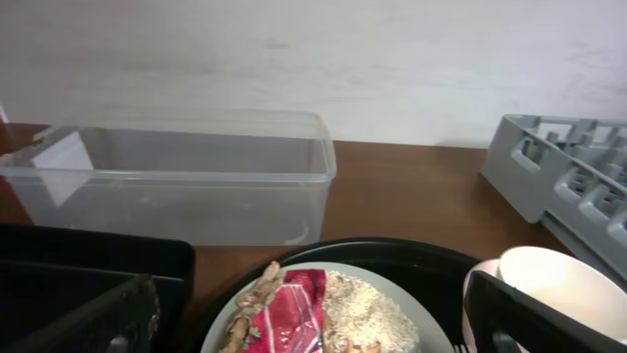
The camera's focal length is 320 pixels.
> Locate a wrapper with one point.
(289,309)
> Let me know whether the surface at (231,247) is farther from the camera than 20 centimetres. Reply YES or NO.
YES
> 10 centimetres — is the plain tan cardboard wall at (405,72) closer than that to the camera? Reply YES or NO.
Not in the image
